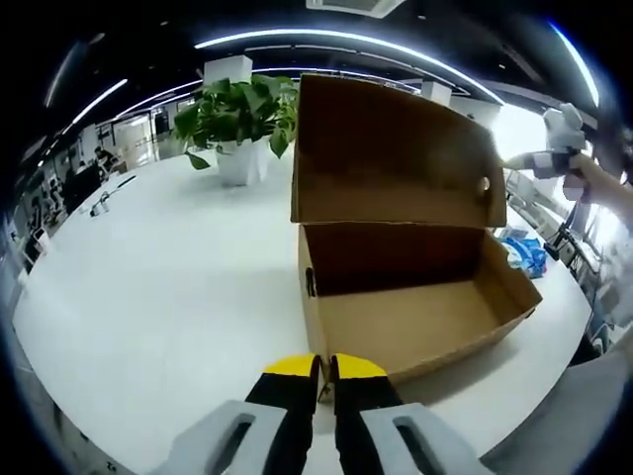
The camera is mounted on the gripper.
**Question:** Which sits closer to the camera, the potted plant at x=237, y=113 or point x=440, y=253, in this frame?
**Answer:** Point x=440, y=253

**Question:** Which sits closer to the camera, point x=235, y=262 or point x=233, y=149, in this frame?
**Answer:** Point x=235, y=262

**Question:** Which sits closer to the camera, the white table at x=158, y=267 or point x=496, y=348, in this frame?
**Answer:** Point x=496, y=348

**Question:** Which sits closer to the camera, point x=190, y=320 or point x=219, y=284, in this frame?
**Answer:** Point x=190, y=320

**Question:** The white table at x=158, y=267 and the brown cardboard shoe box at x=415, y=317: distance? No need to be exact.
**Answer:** 0.39 metres

